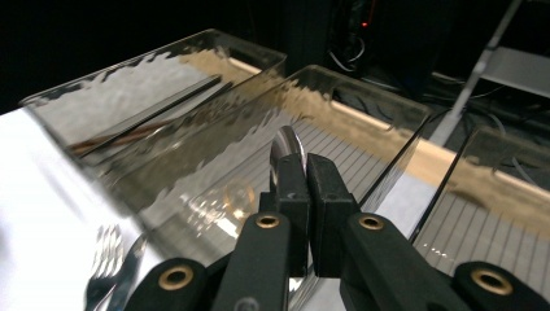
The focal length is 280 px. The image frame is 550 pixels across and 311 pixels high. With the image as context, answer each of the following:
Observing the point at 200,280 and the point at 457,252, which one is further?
the point at 457,252

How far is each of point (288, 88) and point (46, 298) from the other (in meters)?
0.302

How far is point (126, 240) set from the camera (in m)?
0.262

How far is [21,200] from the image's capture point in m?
0.297

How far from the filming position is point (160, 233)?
26.7 cm

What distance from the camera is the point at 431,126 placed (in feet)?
4.828

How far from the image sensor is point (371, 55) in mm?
1654

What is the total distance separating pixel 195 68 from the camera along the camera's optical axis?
0.448 meters

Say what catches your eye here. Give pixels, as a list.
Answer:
- spoon [286, 147]

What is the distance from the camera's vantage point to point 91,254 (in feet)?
0.827

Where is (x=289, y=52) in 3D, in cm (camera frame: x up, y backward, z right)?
(52.5, -143.3, 7.7)

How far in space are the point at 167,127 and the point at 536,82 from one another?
5.363 feet

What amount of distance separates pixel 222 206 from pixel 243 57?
260 mm

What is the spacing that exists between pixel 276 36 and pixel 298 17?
161 millimetres

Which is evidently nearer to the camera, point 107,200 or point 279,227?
point 279,227

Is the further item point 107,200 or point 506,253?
point 107,200

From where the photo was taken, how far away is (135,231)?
0.880ft

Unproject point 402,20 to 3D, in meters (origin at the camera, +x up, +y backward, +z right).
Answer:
(0.681, -1.407, 0.643)
